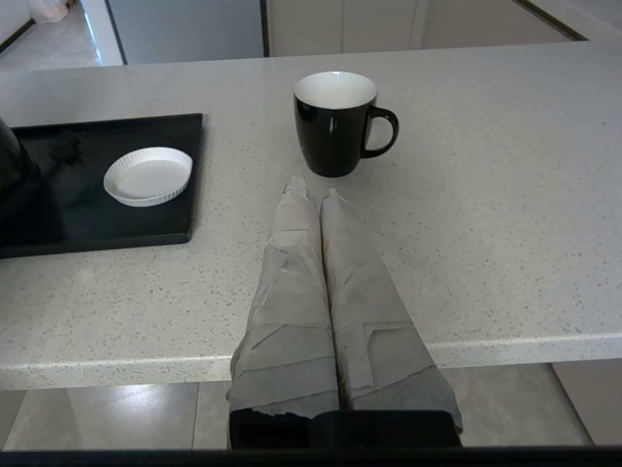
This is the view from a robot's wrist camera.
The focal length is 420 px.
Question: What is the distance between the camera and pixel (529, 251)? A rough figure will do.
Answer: 0.42m

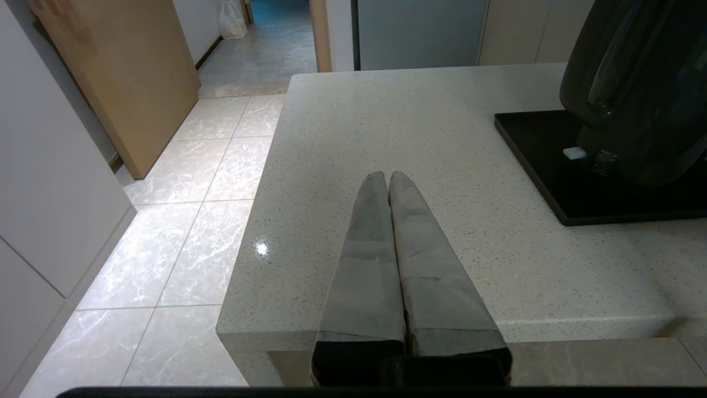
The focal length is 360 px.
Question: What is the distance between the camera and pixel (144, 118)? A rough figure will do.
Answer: 2.06m

